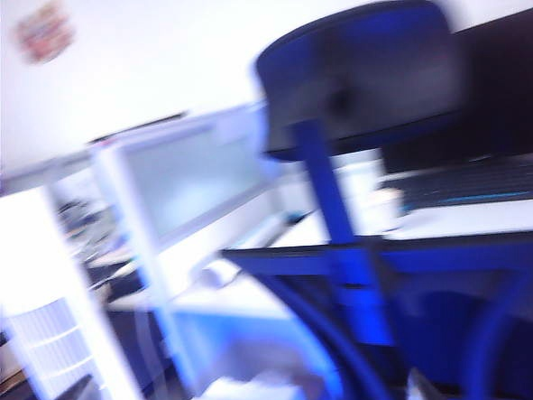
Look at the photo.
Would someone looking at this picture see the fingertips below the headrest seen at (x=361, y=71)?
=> yes
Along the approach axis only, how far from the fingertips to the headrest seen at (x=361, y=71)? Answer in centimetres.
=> around 36.8 centimetres
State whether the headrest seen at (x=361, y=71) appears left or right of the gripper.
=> right
